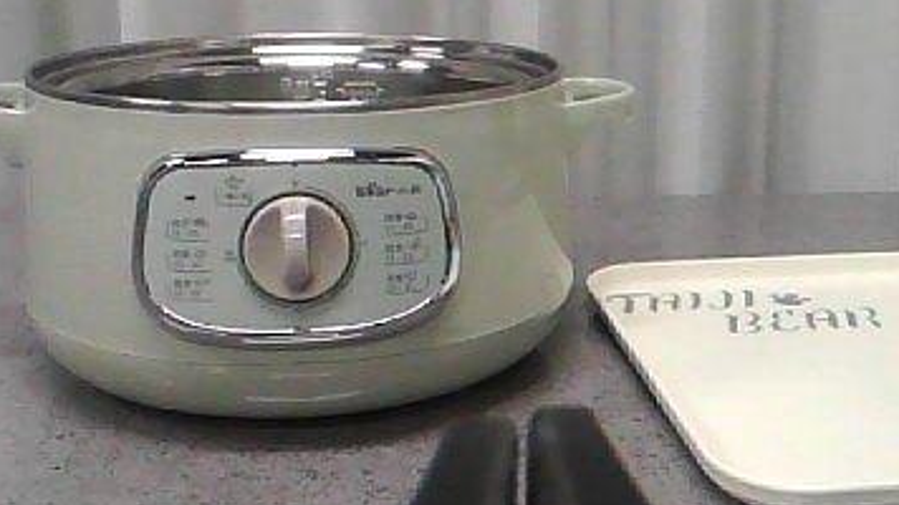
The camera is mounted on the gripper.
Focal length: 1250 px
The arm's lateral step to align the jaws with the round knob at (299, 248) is 0.070 m left.
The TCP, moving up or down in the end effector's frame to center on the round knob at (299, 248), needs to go 0.112 m down.
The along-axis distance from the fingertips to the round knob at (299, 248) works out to 0.303 m.
